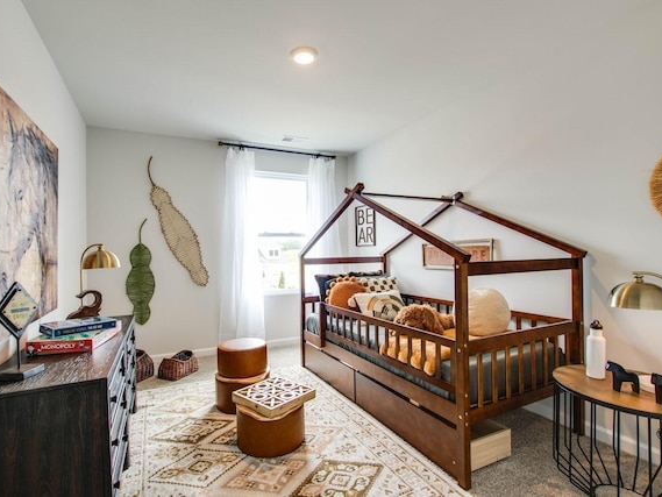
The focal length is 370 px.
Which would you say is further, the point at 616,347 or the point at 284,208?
the point at 284,208

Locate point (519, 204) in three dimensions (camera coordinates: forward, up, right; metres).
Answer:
(2.80, 0.33, 1.41)

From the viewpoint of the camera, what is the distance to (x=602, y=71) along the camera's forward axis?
2.30 metres

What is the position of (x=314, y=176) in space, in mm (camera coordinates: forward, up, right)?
(4758, 933, -213)

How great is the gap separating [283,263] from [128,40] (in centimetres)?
296

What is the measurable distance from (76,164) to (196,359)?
2142mm

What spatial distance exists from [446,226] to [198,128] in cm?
269

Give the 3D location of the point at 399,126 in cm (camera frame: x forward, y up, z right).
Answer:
(392, 129, 72)

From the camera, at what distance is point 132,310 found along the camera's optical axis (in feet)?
12.6

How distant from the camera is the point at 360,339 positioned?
9.05 ft

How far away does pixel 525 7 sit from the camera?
6.57 feet

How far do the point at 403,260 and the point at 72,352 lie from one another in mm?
3078

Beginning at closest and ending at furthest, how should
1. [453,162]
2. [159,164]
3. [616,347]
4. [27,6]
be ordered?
[27,6]
[616,347]
[453,162]
[159,164]

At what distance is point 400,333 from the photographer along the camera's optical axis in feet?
7.60

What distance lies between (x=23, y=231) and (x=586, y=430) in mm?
3411

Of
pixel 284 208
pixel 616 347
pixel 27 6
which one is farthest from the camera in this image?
pixel 284 208

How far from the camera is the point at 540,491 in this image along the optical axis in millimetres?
1827

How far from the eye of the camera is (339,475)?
6.44 feet

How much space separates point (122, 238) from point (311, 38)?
286 cm

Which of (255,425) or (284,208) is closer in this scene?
(255,425)

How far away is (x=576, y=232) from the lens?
2452 millimetres

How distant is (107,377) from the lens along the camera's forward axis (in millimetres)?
1307

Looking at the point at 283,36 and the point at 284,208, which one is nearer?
the point at 283,36
